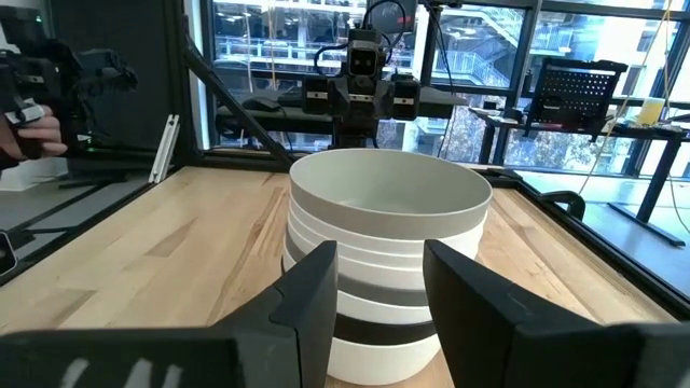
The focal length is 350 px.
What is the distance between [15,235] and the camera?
0.37 m

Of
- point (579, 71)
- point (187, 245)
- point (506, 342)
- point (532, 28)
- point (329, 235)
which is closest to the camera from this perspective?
point (506, 342)

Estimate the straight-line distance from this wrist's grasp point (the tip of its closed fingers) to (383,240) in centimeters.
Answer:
10.4

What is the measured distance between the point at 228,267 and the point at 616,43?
14.209ft

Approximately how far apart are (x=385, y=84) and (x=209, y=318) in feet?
1.38

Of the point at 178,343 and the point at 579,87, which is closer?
the point at 178,343

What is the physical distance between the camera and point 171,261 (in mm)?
416

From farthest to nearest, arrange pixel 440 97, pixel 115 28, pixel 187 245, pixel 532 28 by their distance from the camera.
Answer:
1. pixel 532 28
2. pixel 440 97
3. pixel 115 28
4. pixel 187 245

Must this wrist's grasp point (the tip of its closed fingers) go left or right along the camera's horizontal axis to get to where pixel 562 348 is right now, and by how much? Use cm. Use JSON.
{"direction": "right", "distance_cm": 1.8}

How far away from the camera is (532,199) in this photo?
2.319 ft

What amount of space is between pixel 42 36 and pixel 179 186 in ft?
0.96

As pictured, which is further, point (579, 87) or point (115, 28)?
point (579, 87)

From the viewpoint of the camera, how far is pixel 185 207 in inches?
21.80

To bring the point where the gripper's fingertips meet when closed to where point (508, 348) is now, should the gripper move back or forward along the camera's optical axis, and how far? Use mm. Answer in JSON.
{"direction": "back", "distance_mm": 50}

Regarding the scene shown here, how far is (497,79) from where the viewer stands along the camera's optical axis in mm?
3500

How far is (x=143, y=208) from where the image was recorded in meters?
0.54

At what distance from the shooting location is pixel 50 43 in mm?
521

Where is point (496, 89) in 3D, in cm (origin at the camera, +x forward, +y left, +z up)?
(352.4, -147.3, 106.2)

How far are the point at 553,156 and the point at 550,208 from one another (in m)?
3.37

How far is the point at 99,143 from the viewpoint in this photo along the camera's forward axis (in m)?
0.76

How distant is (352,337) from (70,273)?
0.34m

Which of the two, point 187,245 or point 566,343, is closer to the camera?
point 566,343

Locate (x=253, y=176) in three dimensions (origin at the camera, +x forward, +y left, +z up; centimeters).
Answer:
(71.9, 19.9, 3.9)

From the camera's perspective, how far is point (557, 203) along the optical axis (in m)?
0.66

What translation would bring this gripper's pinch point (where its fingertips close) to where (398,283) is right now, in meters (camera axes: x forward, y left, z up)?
(0.112, -0.020, -0.038)

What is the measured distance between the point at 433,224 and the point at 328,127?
0.92 meters

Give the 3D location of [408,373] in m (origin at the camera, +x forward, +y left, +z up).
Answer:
(0.275, -0.045, -0.141)
